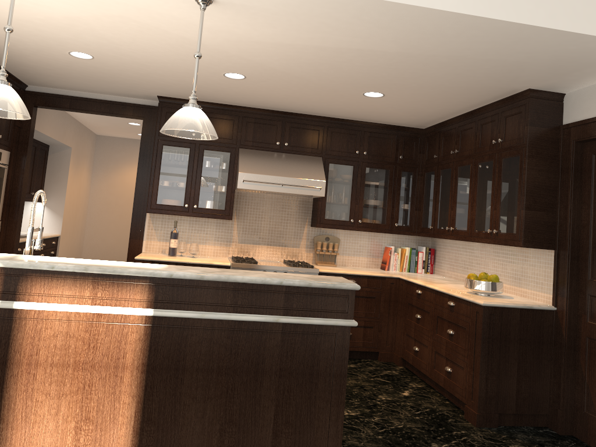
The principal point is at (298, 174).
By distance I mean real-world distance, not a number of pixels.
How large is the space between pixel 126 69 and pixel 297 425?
131 inches

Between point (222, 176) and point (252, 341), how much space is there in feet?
10.4

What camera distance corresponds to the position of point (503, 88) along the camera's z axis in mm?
4135

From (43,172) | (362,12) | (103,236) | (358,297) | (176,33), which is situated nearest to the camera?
(362,12)

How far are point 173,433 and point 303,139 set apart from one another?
375 cm

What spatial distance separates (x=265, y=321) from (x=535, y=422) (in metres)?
2.65

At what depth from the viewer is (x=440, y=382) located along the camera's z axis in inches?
174

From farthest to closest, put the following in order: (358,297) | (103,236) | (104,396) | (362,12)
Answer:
(103,236), (358,297), (362,12), (104,396)

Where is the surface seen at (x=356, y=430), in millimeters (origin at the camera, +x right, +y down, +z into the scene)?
(400, 1751, 3515)

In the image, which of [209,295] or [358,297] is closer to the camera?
[209,295]

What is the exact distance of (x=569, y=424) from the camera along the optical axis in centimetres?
378

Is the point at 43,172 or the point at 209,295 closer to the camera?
the point at 209,295

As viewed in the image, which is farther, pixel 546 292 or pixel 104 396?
pixel 546 292

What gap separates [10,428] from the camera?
2.33 m

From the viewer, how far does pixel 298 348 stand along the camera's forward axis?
2.59 m

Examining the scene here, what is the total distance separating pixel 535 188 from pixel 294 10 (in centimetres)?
241

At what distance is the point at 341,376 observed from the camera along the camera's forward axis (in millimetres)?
2613

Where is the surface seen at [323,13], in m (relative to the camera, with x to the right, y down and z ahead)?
(0.15, -0.93, 2.96)

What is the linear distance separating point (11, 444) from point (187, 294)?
1007 mm

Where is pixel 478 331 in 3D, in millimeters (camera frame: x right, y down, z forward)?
(1367, 1188, 3901)

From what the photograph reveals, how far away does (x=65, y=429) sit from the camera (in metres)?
2.37

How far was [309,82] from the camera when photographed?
4.45 metres

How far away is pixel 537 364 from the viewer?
154 inches
